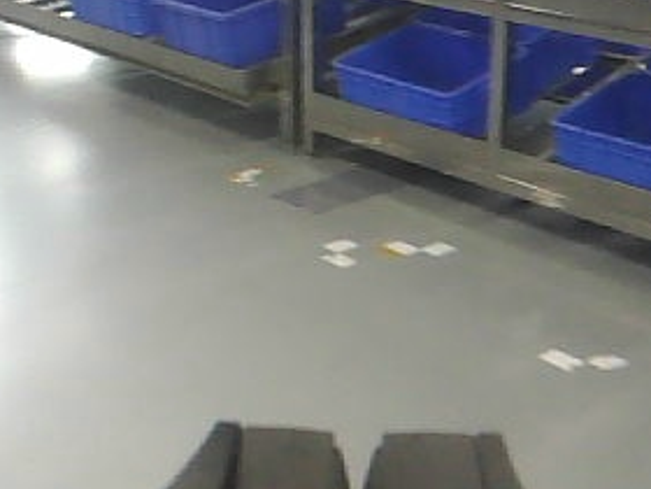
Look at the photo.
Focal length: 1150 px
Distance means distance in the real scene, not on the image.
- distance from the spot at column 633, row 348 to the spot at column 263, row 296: 74 cm
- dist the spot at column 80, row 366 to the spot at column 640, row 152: 122 cm
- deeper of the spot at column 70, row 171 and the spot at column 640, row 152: the spot at column 70, row 171
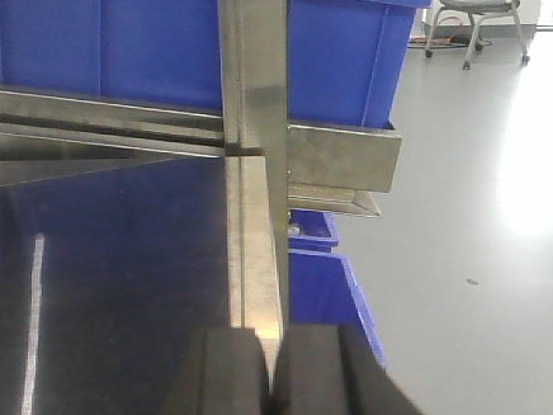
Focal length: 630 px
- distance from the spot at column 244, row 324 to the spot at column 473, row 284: 162 cm
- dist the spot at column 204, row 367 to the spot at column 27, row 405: 26 cm
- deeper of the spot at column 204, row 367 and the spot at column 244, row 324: the spot at column 244, row 324
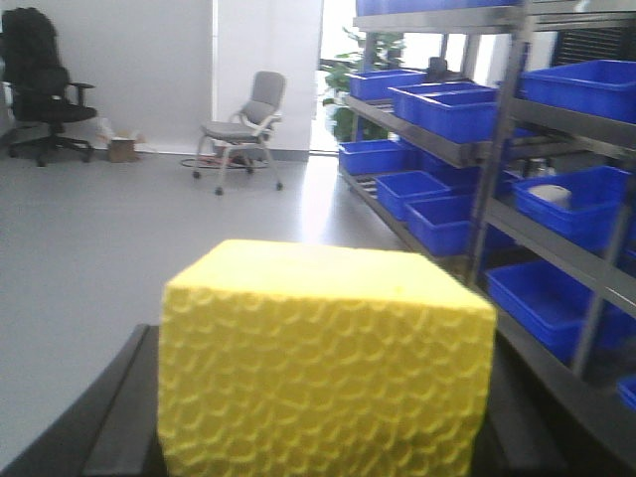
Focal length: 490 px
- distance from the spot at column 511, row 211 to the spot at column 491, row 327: 196 cm
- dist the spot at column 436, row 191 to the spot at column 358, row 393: 280 cm
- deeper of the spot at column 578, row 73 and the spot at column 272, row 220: the spot at column 272, row 220
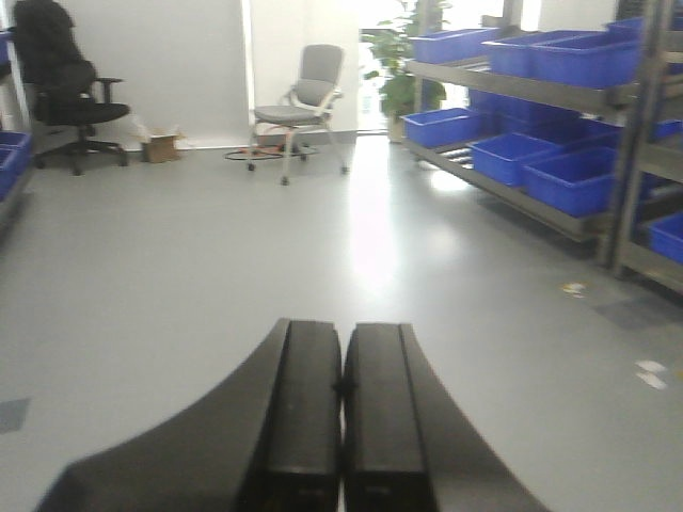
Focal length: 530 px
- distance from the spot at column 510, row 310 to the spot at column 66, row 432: 152 cm
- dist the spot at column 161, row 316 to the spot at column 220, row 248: 65 cm
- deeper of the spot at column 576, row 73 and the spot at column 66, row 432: the spot at column 576, row 73
